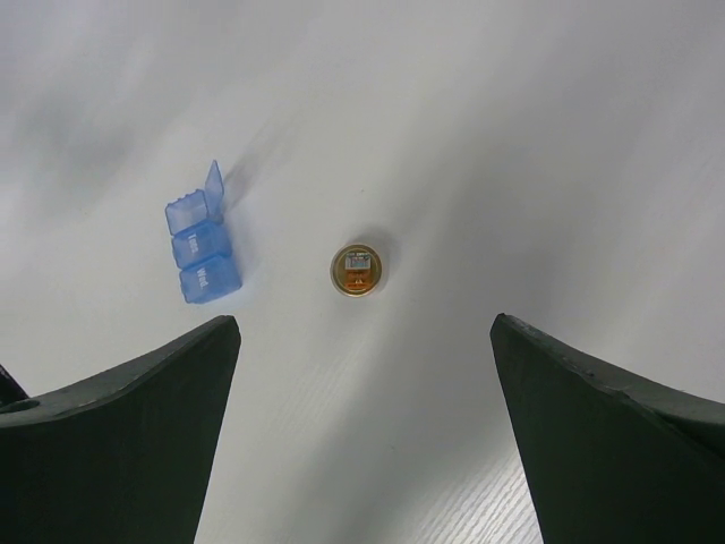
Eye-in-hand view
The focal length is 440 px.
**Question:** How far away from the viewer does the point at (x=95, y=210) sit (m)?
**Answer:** ~0.405 meters

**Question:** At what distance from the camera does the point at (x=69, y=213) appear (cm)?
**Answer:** ~41.5 centimeters

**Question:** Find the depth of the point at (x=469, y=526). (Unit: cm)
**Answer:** ~27.8 centimeters

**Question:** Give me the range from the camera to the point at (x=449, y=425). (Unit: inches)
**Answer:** ~11.4 inches

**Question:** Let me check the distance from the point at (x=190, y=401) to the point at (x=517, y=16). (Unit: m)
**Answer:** ~0.334 meters

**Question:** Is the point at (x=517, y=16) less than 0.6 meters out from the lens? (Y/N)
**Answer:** Y

